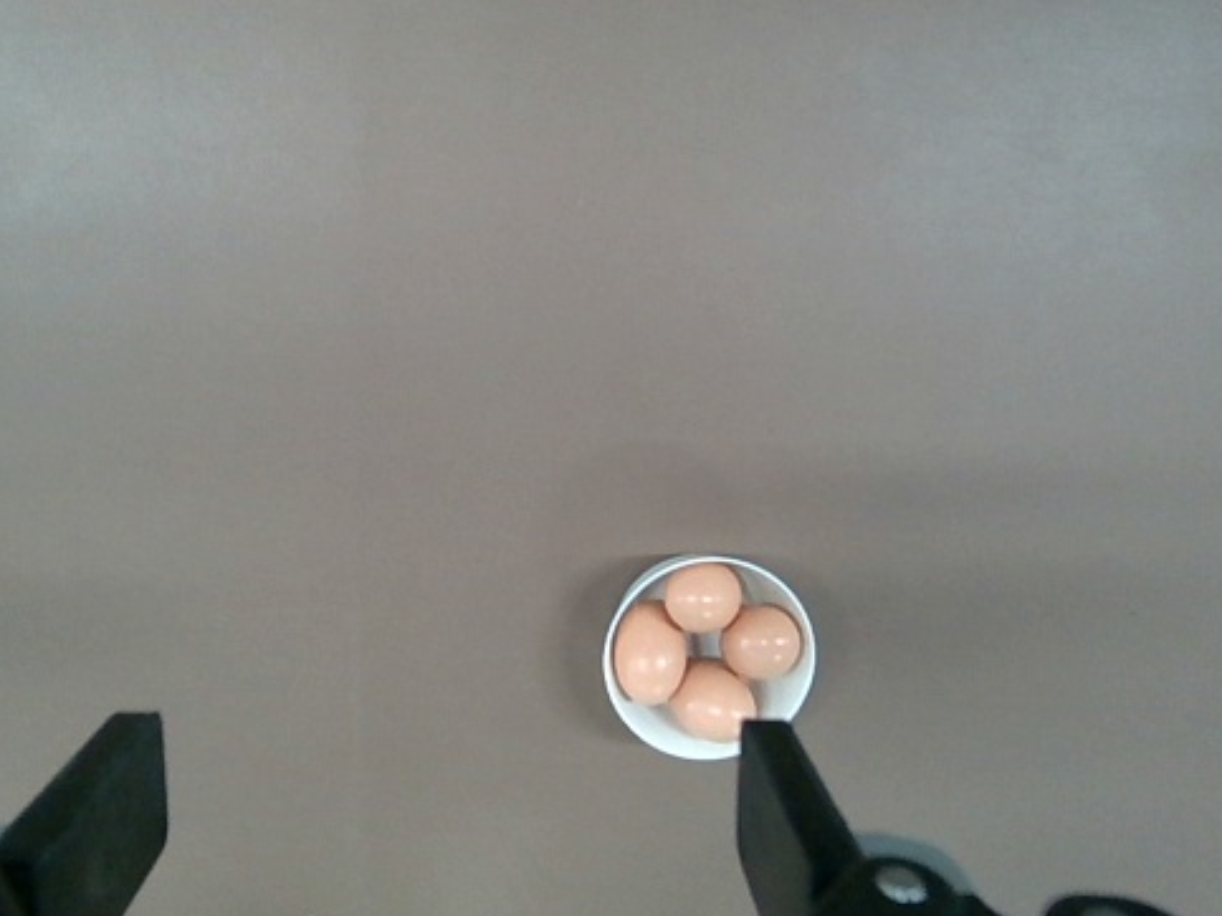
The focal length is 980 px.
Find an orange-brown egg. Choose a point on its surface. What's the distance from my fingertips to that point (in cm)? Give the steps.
Where the fingertips would meet: at (460, 740), depth ≈ 16.4 cm
Orange-brown egg: at (712, 702), depth ≈ 52.4 cm
Ahead = object depth - fingertip depth = 52.4 - 16.4 = 36.0 cm
Right of the fingertips ≈ 11.1 cm
Down from the fingertips ≈ 11.1 cm
Total distance = √(ahead² + right² + down²) = √(36.0² + 11.1² + 11.1²) = 39.3 cm
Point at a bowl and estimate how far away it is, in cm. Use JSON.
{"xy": [780, 697], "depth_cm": 55.0}
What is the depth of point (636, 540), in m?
0.58
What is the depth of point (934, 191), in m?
0.56
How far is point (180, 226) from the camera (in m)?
0.55
